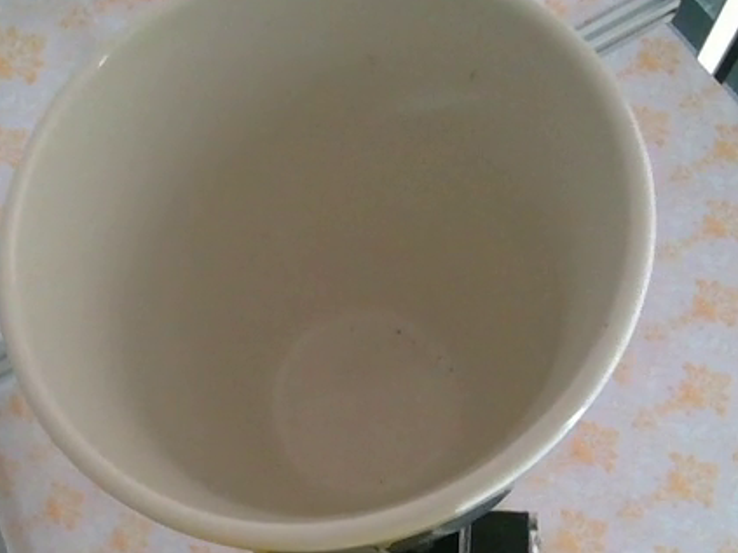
Operator: the cream glazed ceramic mug, width
[m] Answer in JSON.
Robot: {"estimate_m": 0.078}
Operator: Estimate the distance from the camera to the cream glazed ceramic mug. [m] Answer in JSON.
Robot: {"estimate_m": 0.134}
